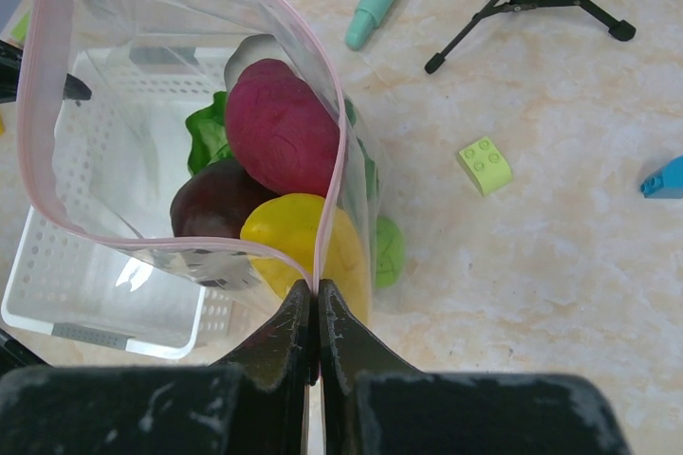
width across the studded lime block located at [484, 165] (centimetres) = 3.6
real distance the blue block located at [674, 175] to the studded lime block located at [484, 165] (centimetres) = 15.3
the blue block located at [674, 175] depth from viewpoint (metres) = 0.344
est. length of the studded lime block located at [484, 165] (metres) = 0.050
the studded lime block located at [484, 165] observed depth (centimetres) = 38.8
